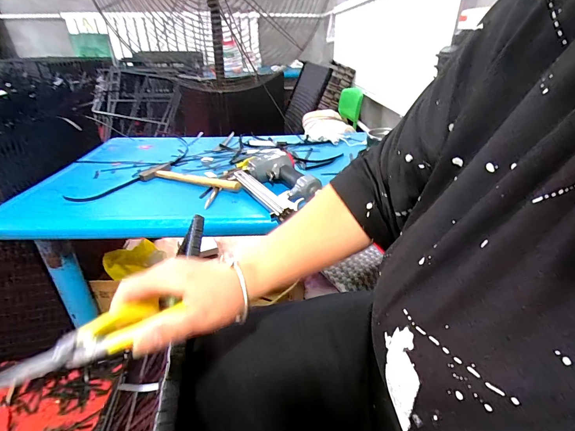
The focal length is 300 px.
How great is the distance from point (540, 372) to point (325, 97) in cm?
236.3

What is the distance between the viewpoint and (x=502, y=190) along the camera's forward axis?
160 millimetres

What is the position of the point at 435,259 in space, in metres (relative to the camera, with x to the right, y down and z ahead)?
(0.092, 0.028, 0.188)

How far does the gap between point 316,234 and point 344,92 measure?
1863 millimetres

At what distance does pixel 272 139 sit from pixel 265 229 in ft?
1.75

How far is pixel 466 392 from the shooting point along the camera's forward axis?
156 millimetres

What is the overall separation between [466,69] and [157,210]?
606 millimetres

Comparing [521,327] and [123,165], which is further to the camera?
[123,165]

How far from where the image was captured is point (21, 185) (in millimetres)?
752

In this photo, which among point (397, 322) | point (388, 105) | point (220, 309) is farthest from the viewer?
point (388, 105)

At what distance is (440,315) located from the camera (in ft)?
0.57

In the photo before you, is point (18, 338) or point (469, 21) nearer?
point (469, 21)

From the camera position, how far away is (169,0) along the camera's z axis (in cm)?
106.4

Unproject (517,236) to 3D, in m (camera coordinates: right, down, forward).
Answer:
(0.115, 0.011, 0.150)

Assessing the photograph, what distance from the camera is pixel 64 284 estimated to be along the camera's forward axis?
0.76 metres

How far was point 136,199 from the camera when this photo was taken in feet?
2.33

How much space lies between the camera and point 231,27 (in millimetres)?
1122

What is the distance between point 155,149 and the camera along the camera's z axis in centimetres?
101.6

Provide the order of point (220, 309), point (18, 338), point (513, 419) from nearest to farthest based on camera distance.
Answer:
point (513, 419) → point (220, 309) → point (18, 338)

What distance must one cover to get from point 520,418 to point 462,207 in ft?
0.37

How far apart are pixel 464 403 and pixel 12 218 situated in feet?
2.67

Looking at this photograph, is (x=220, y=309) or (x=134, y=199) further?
(x=134, y=199)

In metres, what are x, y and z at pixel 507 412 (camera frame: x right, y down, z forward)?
(0.102, 0.091, 0.140)
